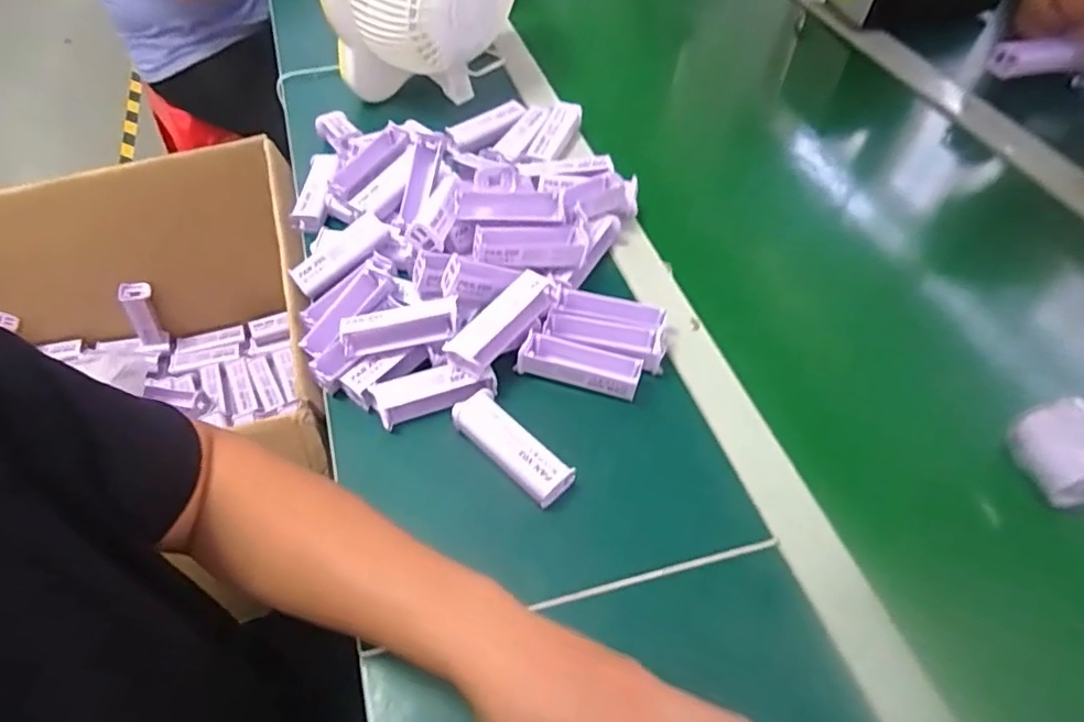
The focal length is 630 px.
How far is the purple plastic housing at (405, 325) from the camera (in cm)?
53.4
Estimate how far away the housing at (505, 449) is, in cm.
49.5
